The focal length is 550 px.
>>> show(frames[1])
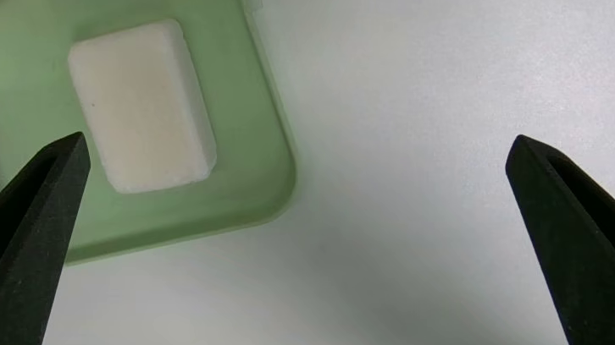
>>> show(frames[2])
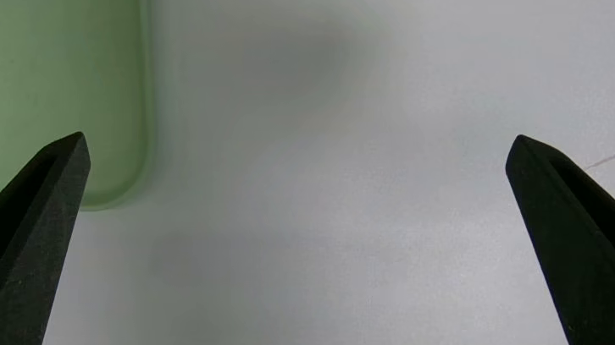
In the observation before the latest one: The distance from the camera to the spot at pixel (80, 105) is 12in.
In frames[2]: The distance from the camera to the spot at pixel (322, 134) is 10in.
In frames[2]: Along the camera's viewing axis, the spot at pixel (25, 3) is 10in out.
